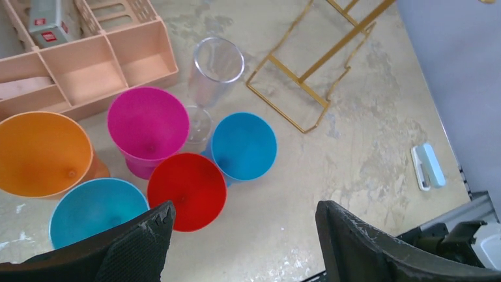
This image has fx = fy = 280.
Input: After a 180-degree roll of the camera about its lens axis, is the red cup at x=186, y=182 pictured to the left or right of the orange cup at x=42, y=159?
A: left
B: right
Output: A
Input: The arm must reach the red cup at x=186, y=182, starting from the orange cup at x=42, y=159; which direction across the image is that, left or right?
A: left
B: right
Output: B
